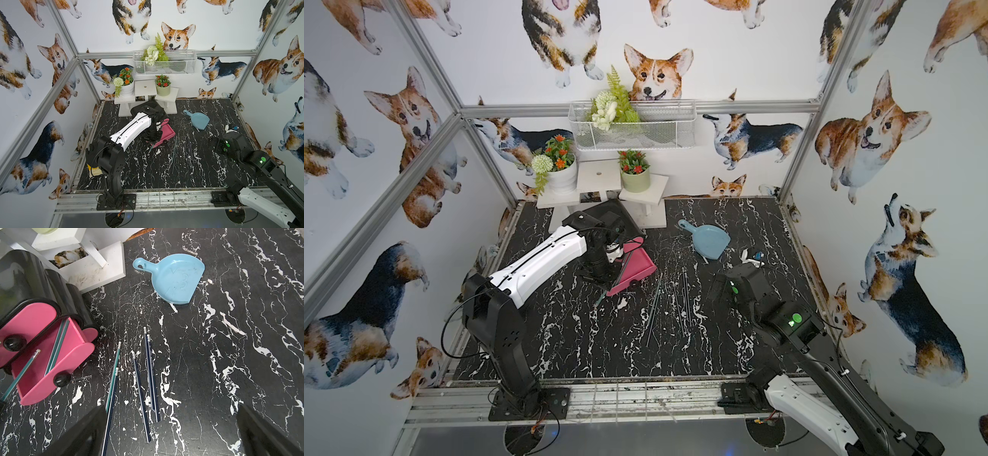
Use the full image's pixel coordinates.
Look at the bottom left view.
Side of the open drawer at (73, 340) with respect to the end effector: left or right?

left

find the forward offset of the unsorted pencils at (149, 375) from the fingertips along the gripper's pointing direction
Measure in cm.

18.7cm

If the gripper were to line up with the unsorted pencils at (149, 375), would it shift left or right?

left

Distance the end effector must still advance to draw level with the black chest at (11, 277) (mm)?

230mm

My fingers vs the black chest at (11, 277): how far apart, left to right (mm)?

left 324mm

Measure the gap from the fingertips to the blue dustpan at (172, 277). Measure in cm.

36.4cm

